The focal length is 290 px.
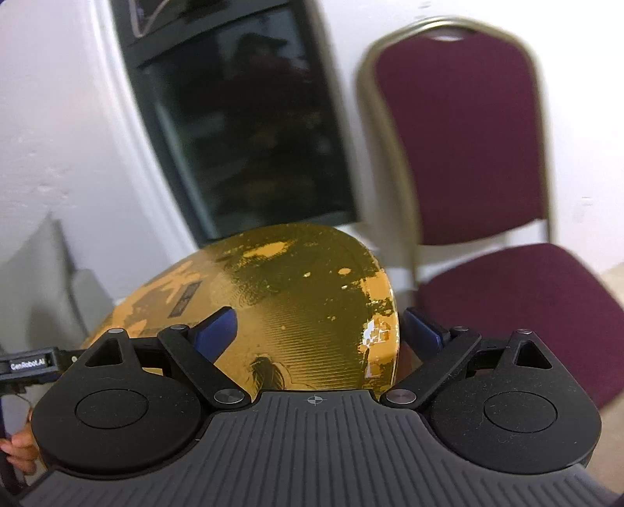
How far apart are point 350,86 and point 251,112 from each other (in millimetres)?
263

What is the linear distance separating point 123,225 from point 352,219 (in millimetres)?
624

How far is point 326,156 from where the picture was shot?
698 millimetres

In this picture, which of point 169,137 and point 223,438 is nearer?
point 223,438

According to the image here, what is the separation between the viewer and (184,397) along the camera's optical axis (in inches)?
2.15

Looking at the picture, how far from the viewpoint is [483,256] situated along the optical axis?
0.53 m

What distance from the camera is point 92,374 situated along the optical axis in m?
0.05

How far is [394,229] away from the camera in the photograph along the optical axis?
643 millimetres

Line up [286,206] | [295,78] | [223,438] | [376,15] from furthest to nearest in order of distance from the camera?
[286,206]
[295,78]
[376,15]
[223,438]

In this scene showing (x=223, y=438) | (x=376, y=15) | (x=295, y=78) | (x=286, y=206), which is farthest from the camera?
(x=286, y=206)

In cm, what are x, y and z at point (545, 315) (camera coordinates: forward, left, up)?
(36.6, -37.7, -11.2)

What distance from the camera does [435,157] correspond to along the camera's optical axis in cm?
48.9

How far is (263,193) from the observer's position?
753 mm

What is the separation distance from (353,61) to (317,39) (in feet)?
0.49

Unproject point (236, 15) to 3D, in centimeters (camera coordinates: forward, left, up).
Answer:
(49.5, 19.1, 54.4)

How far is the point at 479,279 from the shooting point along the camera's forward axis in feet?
1.57

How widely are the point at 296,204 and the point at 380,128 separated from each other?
13.49 inches

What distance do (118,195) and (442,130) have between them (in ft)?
2.46

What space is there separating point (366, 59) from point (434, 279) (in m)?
0.44

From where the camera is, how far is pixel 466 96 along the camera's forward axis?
17.41 inches

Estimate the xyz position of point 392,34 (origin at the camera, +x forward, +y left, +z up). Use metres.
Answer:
(0.431, -0.139, 0.407)

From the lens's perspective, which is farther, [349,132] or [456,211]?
[349,132]
